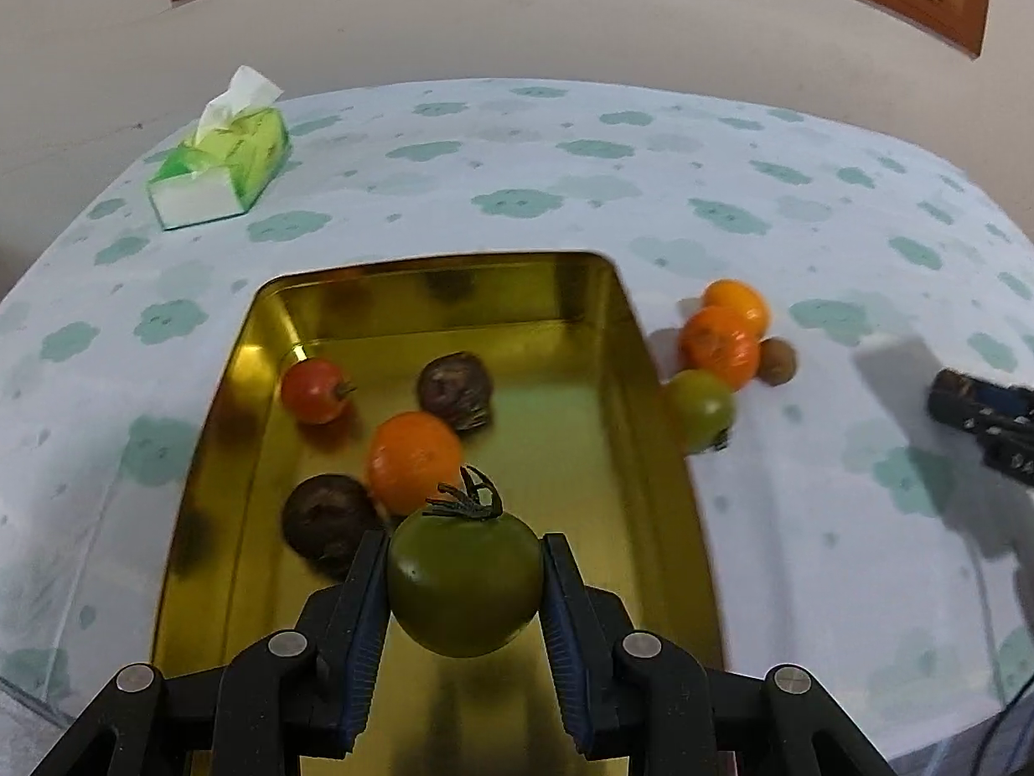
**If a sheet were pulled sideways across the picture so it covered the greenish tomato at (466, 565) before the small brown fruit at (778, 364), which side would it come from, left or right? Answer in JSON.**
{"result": "left"}

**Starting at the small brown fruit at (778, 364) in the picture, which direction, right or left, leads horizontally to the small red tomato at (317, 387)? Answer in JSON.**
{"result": "left"}

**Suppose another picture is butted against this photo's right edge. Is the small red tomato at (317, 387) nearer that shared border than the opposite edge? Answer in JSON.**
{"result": "no"}

